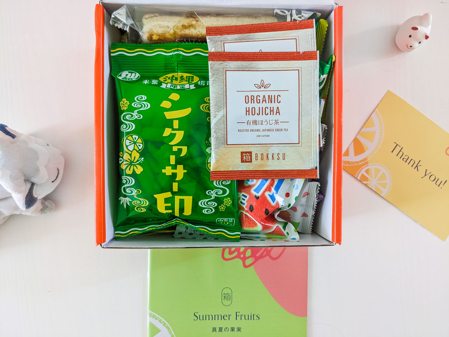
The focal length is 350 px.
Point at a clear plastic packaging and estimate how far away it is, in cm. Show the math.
Pixel: (193, 21)
Edges: (114, 24), (318, 14)
Size in pixels = sqrt((318 - 114)**2 + (24 - 14)**2) = 204 px
Physical size ~ 13.8 cm
Depth = focal length * physical size / size in pixels = 350 * 13.8 / 204 = 23.7 cm
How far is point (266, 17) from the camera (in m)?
0.23
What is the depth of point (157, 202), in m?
0.23
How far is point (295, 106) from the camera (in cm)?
21.8
